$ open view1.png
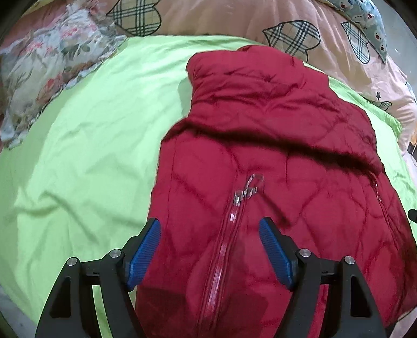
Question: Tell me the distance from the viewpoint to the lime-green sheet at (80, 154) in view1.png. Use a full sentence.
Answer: Along the camera's viewing axis, the lime-green sheet at (80, 154) in view1.png is 0.20 metres out.

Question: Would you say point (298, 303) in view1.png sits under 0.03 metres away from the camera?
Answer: No

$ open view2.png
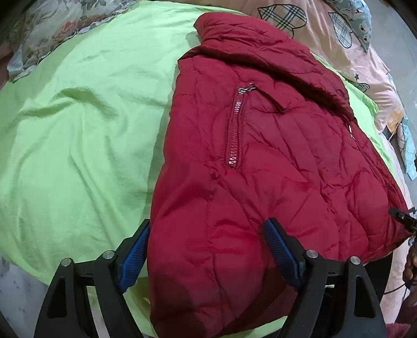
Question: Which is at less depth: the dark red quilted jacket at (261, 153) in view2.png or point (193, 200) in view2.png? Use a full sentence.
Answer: The nearer to the camera, of the dark red quilted jacket at (261, 153) in view2.png and point (193, 200) in view2.png, is point (193, 200) in view2.png.

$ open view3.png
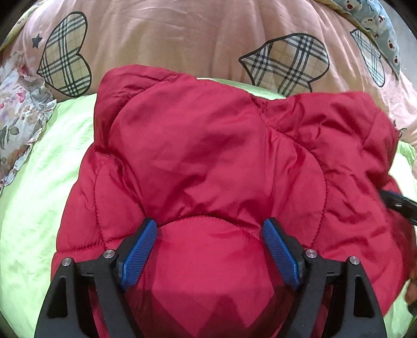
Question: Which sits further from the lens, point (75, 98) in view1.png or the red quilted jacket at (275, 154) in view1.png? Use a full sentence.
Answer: Between the red quilted jacket at (275, 154) in view1.png and point (75, 98) in view1.png, the one lying at greater depth is point (75, 98) in view1.png.

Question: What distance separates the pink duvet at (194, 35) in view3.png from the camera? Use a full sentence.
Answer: The pink duvet at (194, 35) in view3.png is at a depth of 0.22 metres.

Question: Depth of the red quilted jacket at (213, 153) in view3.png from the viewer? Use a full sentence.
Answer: The red quilted jacket at (213, 153) in view3.png is at a depth of 0.12 metres.

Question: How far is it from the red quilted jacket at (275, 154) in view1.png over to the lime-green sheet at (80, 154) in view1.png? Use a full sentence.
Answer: Between the red quilted jacket at (275, 154) in view1.png and the lime-green sheet at (80, 154) in view1.png, the distance is 0.28 metres.

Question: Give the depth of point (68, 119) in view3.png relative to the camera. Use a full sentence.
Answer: The distance between the lens and point (68, 119) in view3.png is 0.23 metres.

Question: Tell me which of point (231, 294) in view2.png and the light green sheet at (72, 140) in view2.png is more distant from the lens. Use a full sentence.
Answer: Seen from the camera, of point (231, 294) in view2.png and the light green sheet at (72, 140) in view2.png the further one is the light green sheet at (72, 140) in view2.png.

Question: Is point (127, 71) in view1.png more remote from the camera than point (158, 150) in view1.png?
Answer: Yes

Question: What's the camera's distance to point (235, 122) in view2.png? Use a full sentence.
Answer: Relative to the camera, point (235, 122) in view2.png sits at a depth of 0.16 metres.

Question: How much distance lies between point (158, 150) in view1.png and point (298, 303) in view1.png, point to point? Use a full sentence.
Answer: As the crow flies, point (158, 150) in view1.png to point (298, 303) in view1.png is 0.22 metres.

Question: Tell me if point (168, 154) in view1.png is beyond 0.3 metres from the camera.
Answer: No

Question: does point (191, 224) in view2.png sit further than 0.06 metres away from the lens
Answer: Yes

